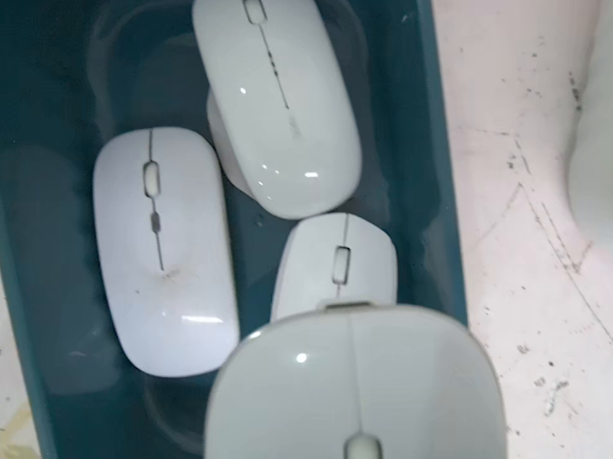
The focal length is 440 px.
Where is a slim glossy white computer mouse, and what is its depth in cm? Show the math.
Position in the image: (339, 258)
Edge pixels: (278, 270), (396, 254)
Apparent size = √((396 − 278)² + (270 − 254)²) = 119 px
Physical size ≈ 5.6 cm
Distance = focal length × physical size / apparent size = 440 × 5.6 / 119 = 20.7 cm
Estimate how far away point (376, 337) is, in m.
0.07
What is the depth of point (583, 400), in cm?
24.8
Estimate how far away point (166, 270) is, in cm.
19.6
